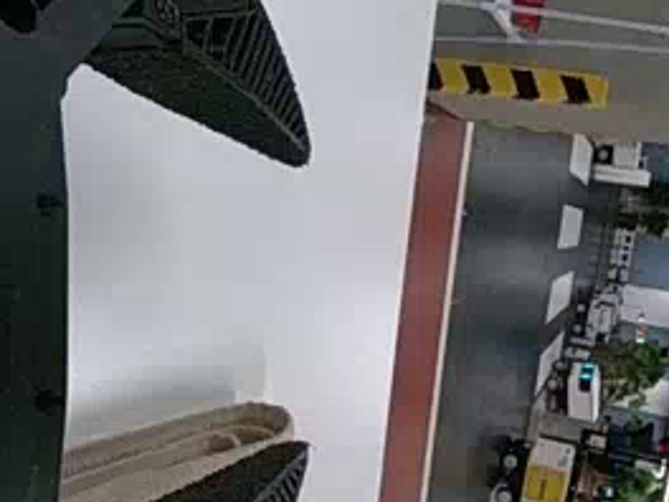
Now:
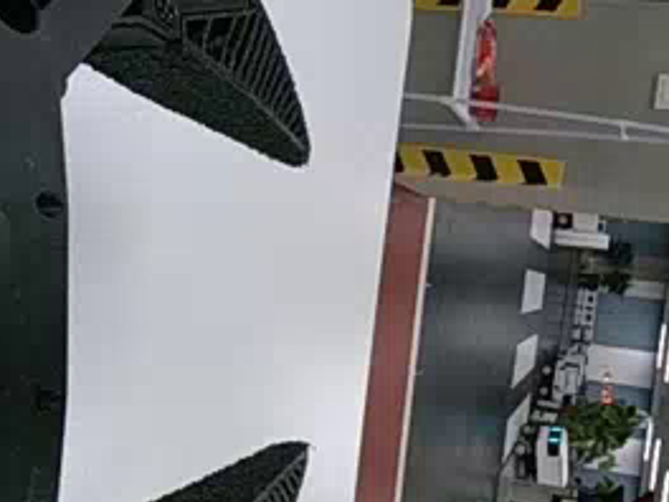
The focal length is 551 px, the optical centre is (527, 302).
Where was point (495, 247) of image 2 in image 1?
[533, 179]
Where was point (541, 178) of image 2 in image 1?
[584, 96]
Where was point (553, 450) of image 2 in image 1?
[585, 386]
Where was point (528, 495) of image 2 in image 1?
[558, 428]
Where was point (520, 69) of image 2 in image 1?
out of view
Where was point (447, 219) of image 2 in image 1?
[485, 146]
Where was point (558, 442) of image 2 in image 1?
[590, 378]
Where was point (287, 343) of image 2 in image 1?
[320, 195]
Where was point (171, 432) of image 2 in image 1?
[195, 260]
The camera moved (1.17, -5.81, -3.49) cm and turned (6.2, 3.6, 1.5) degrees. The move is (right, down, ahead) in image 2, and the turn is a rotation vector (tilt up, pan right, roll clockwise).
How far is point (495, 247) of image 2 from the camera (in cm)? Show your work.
In image 1: (533, 179)
Lens distortion: small
With the camera's turn undone = (533, 179) rotated by (-6.2, -3.6, -1.5) degrees = (496, 241)
Shift in y = 241 - 247 = -6 px, too small to triangulate
Depth ≈ 489.3 cm
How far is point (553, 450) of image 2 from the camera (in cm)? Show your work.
In image 1: (585, 386)
Lens distortion: small
With the camera's turn undone = (585, 386) rotated by (-6.2, -3.6, -1.5) degrees = (554, 447)
Shift in y = 447 - 450 = -3 px, too small to triangulate
Depth ≈ 736.3 cm
